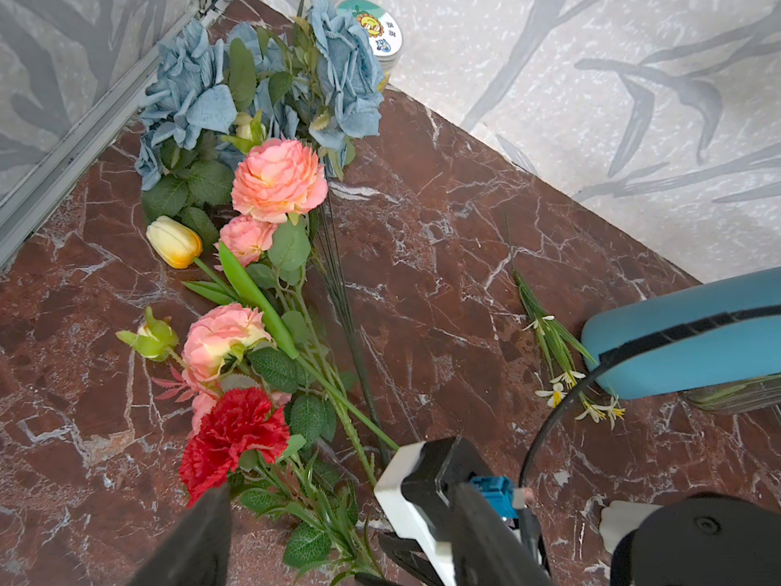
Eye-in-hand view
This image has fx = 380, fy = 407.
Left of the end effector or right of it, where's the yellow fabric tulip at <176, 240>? left
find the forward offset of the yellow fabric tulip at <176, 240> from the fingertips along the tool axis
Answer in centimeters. around 23.3 cm
